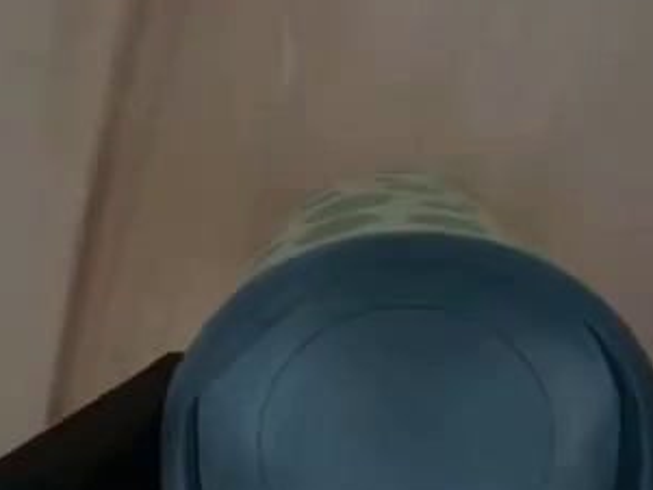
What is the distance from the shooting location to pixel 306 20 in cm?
14.9

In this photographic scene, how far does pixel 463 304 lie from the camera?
8.4 cm

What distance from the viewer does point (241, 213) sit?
0.159 meters

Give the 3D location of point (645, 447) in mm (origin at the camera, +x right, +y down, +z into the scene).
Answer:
(38, 24, 81)

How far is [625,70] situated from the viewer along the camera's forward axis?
152 millimetres

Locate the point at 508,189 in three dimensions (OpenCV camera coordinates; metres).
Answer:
(0.041, -0.012, 0.158)

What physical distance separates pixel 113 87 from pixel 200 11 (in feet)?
0.081

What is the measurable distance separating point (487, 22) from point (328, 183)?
0.157ft

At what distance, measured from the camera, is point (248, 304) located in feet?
0.264

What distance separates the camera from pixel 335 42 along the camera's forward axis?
0.493ft

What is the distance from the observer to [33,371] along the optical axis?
0.550ft

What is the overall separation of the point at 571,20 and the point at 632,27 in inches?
0.52

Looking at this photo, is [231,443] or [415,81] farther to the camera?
[415,81]

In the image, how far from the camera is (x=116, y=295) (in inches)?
6.43

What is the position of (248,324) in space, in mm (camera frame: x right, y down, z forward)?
(-9, 9, 82)

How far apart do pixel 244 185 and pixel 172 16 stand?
1.50 inches

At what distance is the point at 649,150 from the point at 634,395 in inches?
3.62

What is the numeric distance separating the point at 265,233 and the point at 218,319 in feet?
0.258

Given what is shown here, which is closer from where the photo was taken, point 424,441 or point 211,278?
point 424,441

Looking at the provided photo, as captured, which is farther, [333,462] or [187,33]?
[187,33]

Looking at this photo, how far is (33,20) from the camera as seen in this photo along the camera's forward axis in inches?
5.87
